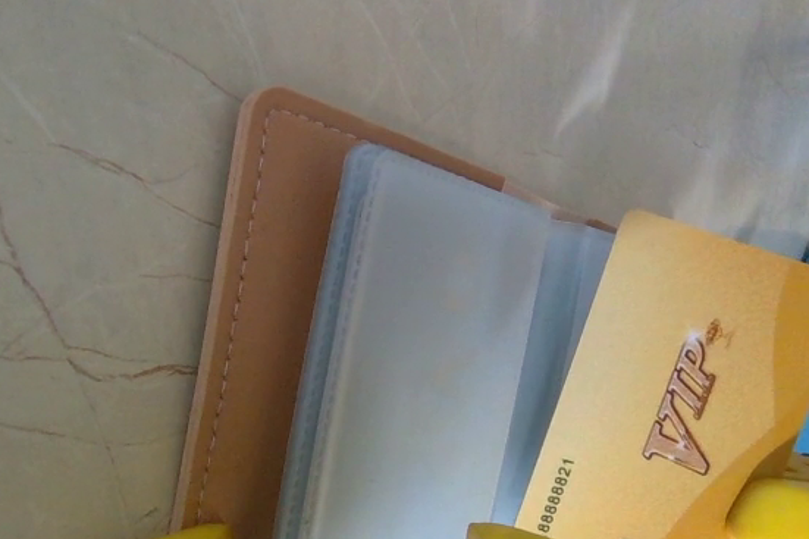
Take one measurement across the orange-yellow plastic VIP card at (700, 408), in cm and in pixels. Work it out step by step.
Actual size ≈ 5.3 cm
Edges: (573, 364), (793, 441)
Size in pixels = √((793 − 573)² + (441 − 364)²) = 233 px
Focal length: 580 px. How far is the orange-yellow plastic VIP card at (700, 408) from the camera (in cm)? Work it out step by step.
Distance = focal length × actual size / size in pixels = 580 × 5.3 / 233 = 13.2 cm
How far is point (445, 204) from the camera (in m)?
0.10
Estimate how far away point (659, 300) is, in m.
0.12
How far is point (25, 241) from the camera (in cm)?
6.8
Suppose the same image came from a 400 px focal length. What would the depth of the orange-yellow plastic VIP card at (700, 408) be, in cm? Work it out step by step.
Distance = focal length × actual size / size in pixels = 400 × 5.3 / 233 = 9.1 cm
